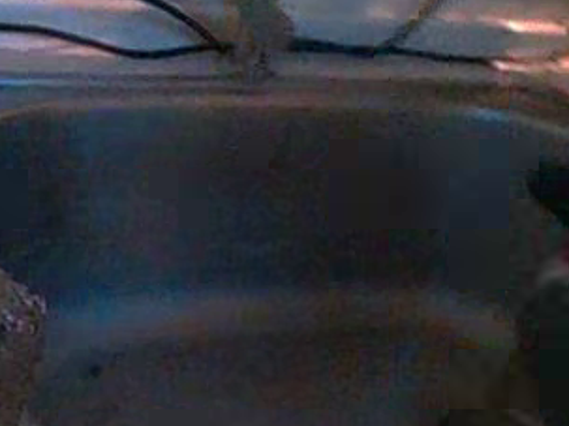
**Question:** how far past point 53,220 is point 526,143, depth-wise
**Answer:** approximately 5.0 in

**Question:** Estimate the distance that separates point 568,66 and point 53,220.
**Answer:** approximately 19.9 in

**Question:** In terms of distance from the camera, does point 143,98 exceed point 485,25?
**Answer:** no

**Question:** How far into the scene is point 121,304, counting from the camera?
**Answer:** approximately 20.0 in

